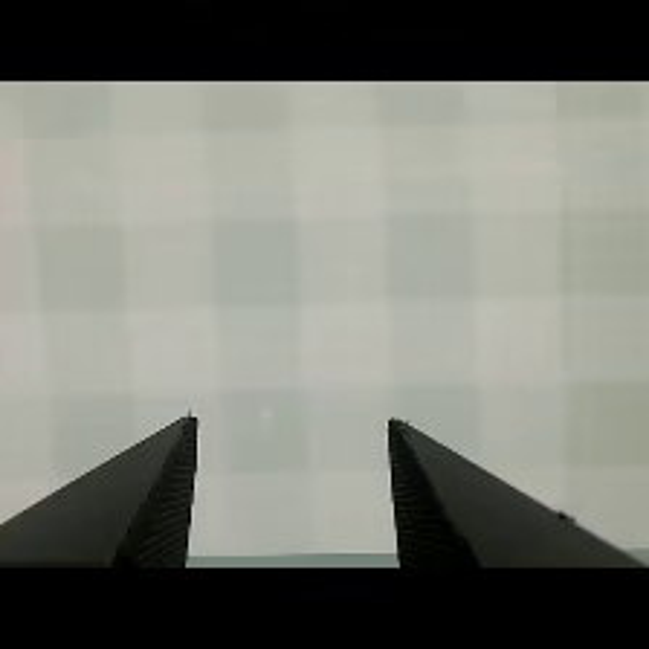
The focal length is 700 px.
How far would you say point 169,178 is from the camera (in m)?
0.31

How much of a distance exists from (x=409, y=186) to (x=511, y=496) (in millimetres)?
239

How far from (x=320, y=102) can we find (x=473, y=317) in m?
0.12

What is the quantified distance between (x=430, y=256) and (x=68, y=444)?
187 mm

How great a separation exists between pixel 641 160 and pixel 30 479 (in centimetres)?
31.4

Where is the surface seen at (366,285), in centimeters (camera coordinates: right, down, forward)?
(2.9, -2.3, 31.6)

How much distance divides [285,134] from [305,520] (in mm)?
177

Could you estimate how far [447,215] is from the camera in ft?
1.03

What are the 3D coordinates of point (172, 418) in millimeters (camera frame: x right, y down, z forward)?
(-60, 38, 320)

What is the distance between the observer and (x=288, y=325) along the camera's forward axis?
31.8cm

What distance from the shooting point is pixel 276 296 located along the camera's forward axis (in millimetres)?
317

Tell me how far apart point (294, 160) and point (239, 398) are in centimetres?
11.1

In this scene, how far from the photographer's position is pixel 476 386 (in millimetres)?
319

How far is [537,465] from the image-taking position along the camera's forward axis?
0.32 m

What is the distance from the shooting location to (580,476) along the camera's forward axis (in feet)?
1.06

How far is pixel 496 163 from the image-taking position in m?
0.31

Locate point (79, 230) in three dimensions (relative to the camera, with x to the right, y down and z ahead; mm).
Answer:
(-101, -48, 315)

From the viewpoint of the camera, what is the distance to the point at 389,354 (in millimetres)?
318
